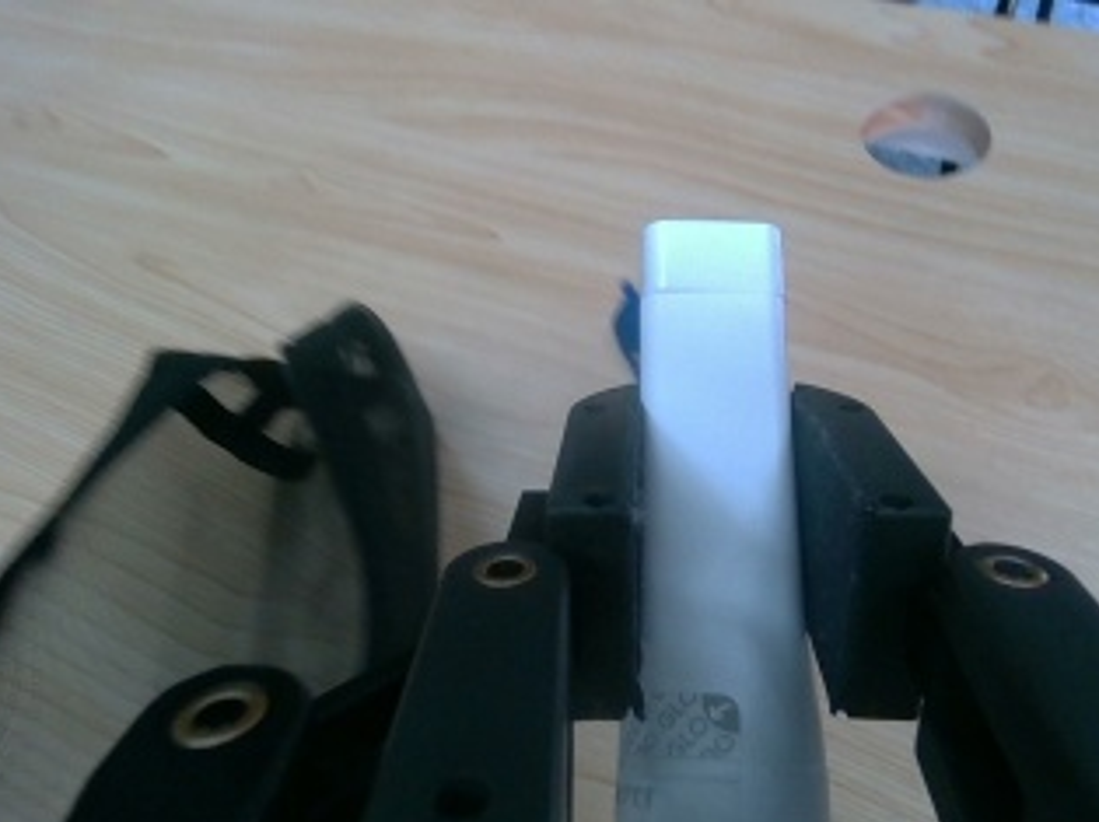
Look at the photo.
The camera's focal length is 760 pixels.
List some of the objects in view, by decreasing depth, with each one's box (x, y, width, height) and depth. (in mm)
1. black strap: [175, 360, 140, 119]; 230 mm
2. black strap: [284, 304, 154, 364]; 189 mm

